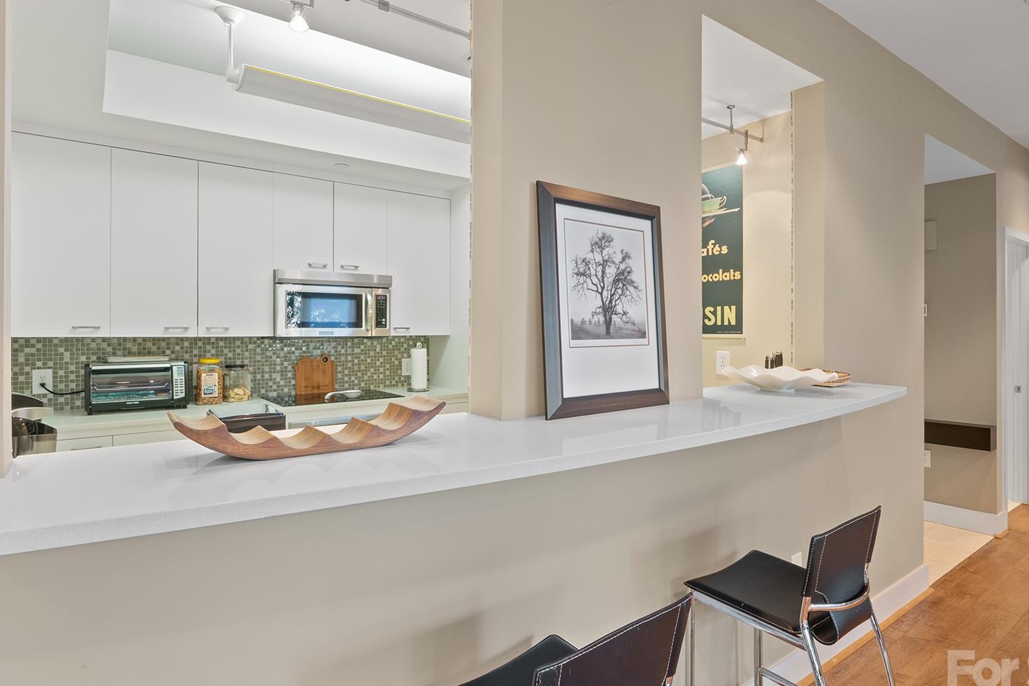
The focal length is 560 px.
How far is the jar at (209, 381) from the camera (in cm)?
341.5
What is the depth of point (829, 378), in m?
2.184
